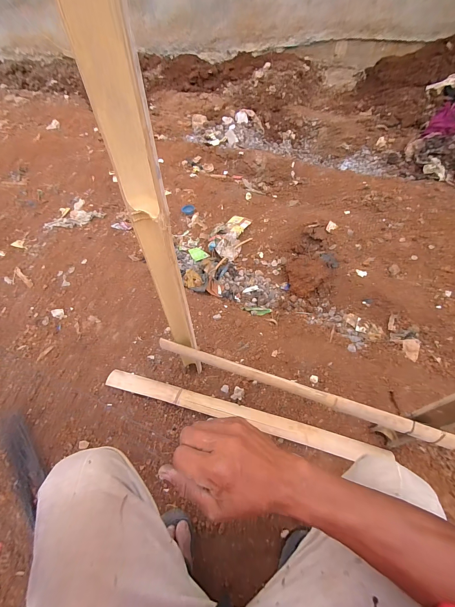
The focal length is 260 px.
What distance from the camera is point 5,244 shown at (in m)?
1.272

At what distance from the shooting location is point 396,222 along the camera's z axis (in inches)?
49.34

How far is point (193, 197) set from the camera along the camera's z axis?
147.8cm

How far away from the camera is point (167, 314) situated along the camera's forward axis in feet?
1.858

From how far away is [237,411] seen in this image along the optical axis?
2.337 feet

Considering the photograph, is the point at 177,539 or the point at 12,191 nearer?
the point at 177,539

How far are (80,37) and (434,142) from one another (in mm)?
2211

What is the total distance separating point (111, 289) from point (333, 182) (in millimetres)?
1304

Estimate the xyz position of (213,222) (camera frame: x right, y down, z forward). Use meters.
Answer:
(-0.070, -0.415, 1.345)

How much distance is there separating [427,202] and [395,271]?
1.786 feet

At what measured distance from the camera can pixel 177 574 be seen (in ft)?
1.198

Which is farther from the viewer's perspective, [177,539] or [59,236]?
[59,236]

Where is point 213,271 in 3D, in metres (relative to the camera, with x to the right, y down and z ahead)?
(-0.056, -0.131, 1.066)

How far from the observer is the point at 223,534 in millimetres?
595

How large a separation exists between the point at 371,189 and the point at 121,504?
1.638m

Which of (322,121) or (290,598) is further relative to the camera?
(322,121)

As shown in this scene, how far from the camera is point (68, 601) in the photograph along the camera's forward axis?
11.24 inches

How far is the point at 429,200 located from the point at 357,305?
794 millimetres

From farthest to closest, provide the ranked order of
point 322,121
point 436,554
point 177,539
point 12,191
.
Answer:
point 322,121, point 12,191, point 177,539, point 436,554

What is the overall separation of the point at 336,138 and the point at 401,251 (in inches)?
48.04

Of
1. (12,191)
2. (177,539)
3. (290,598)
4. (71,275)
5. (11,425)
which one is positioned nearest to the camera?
(290,598)

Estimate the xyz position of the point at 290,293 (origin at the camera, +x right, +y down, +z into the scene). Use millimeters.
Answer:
(263, -40, 1089)

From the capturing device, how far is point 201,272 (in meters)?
1.108
